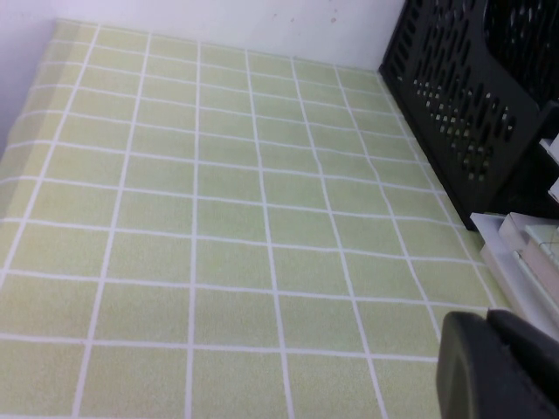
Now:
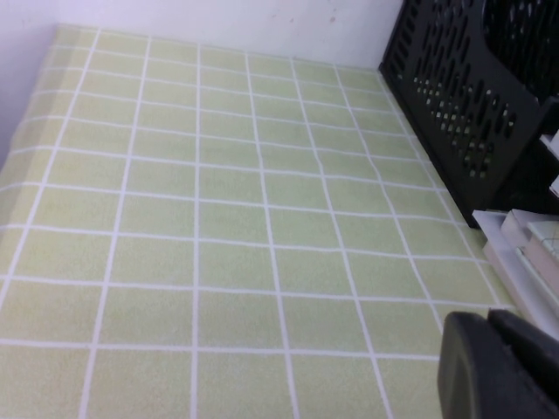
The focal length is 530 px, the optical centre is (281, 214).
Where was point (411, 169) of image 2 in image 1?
[410, 171]
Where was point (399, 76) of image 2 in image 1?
[399, 78]
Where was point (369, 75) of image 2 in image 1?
[369, 76]
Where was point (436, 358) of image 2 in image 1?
[432, 359]
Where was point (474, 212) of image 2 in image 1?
[472, 215]
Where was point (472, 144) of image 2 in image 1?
[471, 147]
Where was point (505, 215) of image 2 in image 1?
[503, 218]
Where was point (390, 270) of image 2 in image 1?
[388, 271]
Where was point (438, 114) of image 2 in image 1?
[438, 117]
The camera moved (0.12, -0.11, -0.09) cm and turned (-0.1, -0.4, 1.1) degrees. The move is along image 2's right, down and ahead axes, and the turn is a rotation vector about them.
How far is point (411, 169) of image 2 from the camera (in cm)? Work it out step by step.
In image 1: (410, 171)
Lens distortion: small
Without the rotation = (410, 171) rotated by (0.1, 0.4, -1.1) degrees = (413, 167)
Parallax in x = 413 - 411 = 2 px, too small to triangulate
Depth by eye ≈ 47.1 cm
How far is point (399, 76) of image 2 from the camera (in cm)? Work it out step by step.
In image 1: (399, 78)
Lens distortion: small
Without the rotation = (399, 78) rotated by (0.1, 0.4, -1.1) degrees = (400, 75)
Parallax in x = 400 - 399 = 1 px, too small to triangulate
Depth by eye ≈ 57.5 cm
